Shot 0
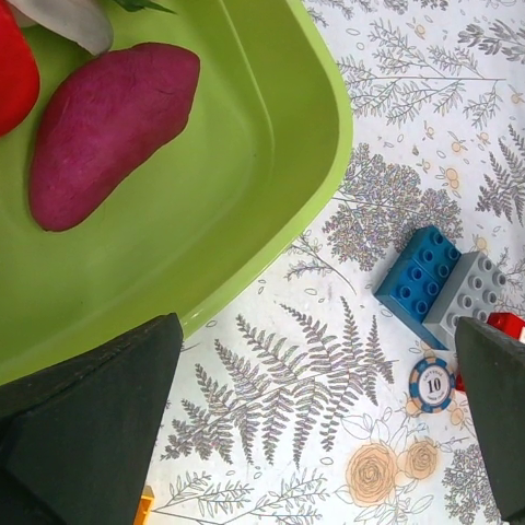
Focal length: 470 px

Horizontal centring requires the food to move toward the right.
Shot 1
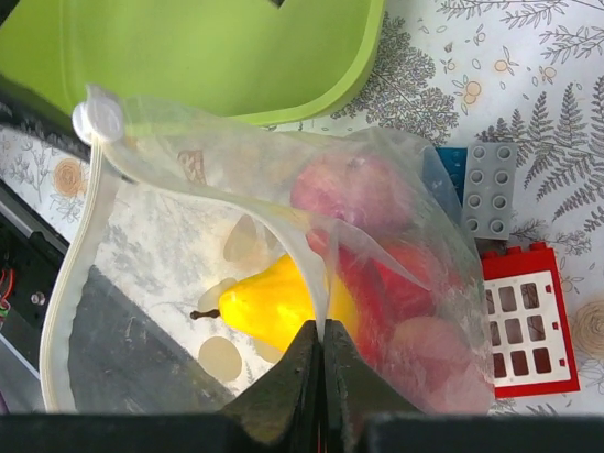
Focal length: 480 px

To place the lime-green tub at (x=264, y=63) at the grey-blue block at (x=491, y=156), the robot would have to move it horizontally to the right in the image.
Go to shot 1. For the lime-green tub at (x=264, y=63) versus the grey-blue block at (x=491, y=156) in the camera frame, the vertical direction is up.
